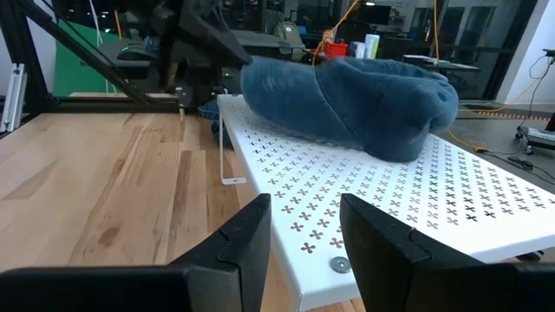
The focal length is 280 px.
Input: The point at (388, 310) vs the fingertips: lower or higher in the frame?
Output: In the frame, the point at (388, 310) appears lower than the fingertips.
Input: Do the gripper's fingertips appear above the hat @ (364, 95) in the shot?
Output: No.
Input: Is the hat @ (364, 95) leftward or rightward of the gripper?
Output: Going by the photo, right.
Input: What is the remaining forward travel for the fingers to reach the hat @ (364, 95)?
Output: The hat @ (364, 95) is 5.8in ahead.
